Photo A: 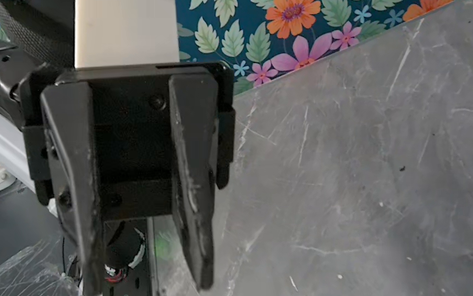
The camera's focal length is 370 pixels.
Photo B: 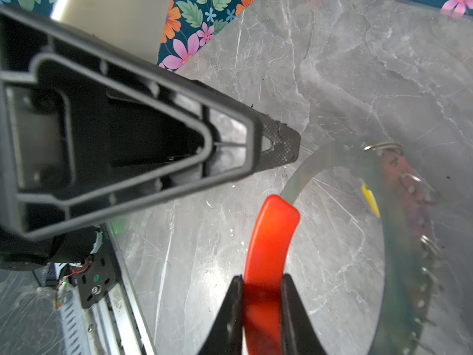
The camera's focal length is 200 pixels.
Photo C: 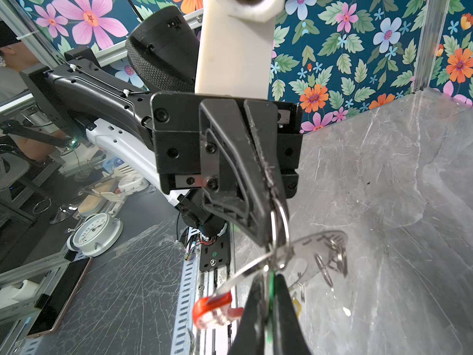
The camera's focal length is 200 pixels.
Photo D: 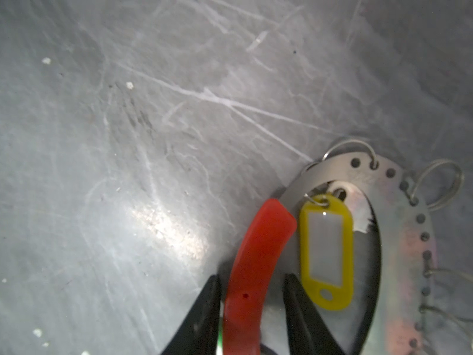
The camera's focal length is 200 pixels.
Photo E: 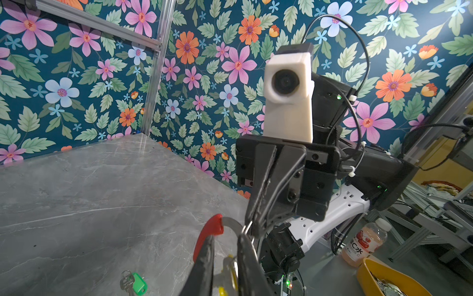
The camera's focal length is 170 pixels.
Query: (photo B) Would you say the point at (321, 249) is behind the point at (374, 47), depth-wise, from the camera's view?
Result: no
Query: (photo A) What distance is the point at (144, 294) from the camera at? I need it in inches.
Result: 19.5in
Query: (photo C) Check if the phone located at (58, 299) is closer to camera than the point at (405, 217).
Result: no
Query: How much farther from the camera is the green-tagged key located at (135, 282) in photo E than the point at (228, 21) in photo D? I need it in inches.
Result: 10.3in
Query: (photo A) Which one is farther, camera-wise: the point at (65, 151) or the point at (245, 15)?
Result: the point at (245, 15)
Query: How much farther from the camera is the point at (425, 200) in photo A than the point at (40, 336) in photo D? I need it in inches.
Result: 15.0in
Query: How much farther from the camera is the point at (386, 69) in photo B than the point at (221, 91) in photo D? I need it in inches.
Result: 9.0in
